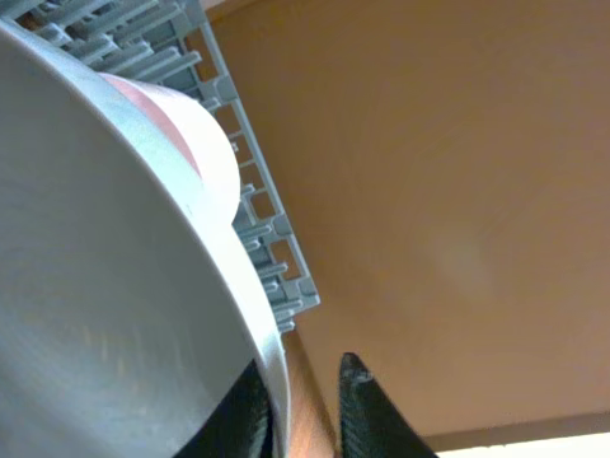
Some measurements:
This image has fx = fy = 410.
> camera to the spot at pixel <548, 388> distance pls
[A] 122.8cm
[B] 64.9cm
B
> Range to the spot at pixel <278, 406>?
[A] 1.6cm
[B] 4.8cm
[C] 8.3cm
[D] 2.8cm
C
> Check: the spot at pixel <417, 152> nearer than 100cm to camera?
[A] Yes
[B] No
A
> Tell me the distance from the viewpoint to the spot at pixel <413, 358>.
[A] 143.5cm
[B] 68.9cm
B
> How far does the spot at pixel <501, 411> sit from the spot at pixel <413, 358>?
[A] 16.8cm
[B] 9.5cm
A
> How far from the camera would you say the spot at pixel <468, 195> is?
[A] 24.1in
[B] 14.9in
A
